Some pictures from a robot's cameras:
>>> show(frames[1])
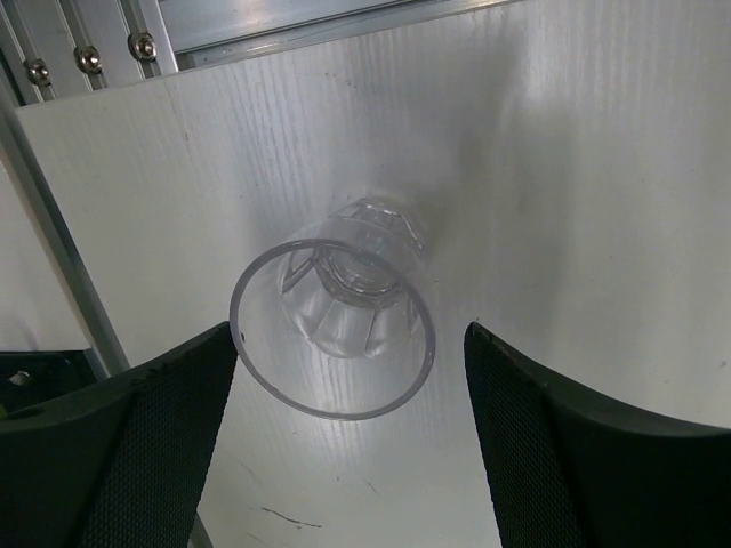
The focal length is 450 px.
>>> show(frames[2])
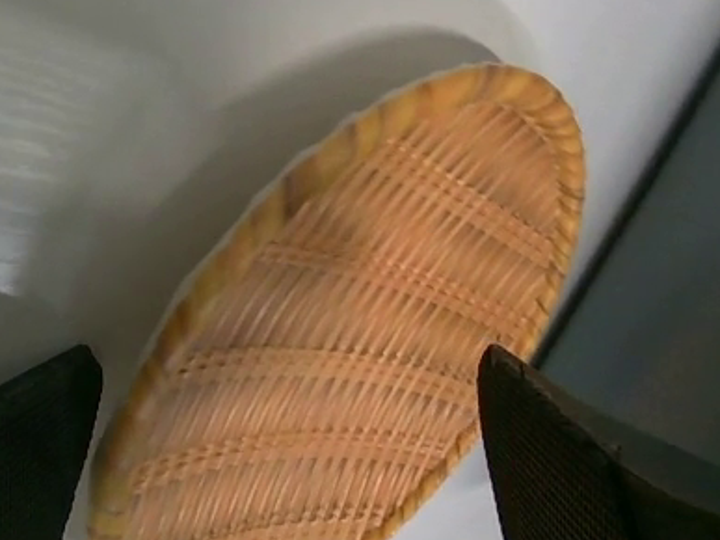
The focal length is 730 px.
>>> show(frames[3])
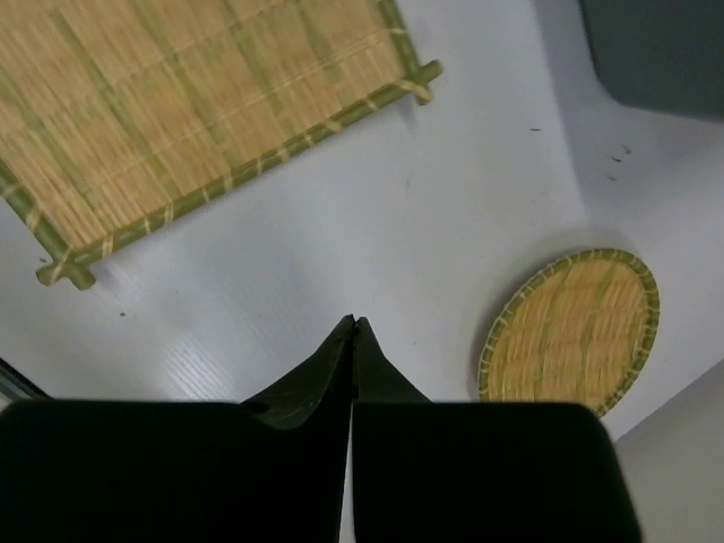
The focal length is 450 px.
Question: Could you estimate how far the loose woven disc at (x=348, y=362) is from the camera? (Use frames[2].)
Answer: About 19.5 centimetres

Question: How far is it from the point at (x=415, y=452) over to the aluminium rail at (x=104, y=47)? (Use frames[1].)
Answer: About 24.8 centimetres

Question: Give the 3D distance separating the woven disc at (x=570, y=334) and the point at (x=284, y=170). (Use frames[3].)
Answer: About 26.5 centimetres

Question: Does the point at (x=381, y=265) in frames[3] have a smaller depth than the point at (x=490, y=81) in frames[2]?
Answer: No

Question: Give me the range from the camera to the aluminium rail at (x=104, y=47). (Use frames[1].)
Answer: About 19.6 centimetres

